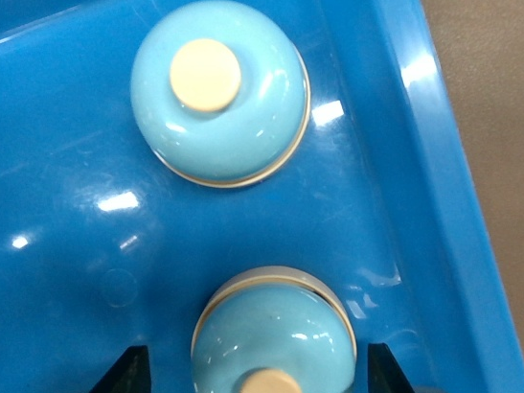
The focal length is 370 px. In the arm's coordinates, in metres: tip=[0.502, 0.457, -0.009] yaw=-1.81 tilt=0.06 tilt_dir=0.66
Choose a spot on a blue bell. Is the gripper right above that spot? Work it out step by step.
Blue bell: pixel (273, 360)
Going straight down, the gripper lands at: (258, 351)
Error right in the image ≈ 0.010 m
Error up in the image ≈ 0.019 m (measured parallel to the ground, though from here the point appears below the landing spot)
Image right, in the arm's axes = (cos(yaw), sin(yaw)) = (cos(-1.81), sin(-1.81)) = (-0.237, -0.972)
Image up, in the arm's axes = (-sin(yaw), cos(yaw)) = (0.972, -0.237)
Move = error right × image right + error up × image up = 0.010 × (-0.237, -0.972) + 0.019 × (0.972, -0.237) = (0.016, -0.014) m
Target = tip + move = (0.502, 0.457) + (0.016, -0.014) = (0.518, 0.443) m
Length of the move = √(0.016² + (-0.014)²) = 0.021 m
Lined up (within 0.02 m)? 0.021 ≥ 0.02, so no
